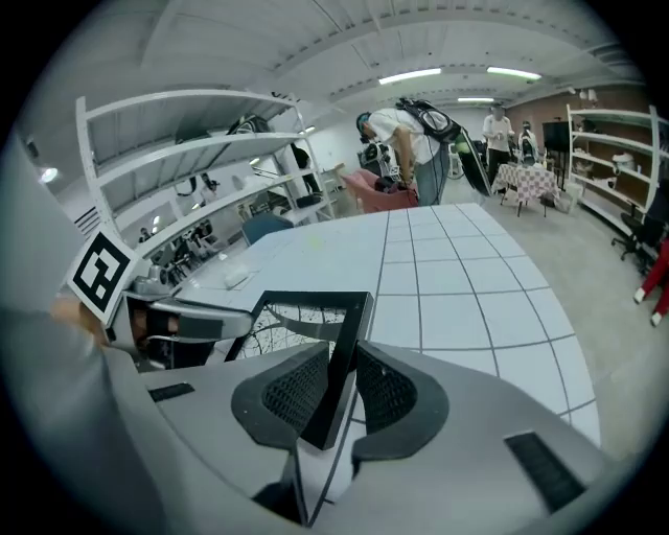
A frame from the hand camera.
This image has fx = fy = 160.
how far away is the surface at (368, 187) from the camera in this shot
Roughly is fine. 146 cm
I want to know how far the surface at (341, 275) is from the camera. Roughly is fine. 27 cm
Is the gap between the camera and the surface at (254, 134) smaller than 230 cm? yes
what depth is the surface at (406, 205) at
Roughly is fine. 130 cm
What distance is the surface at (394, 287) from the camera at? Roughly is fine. 21 cm
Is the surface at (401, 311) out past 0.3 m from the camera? no
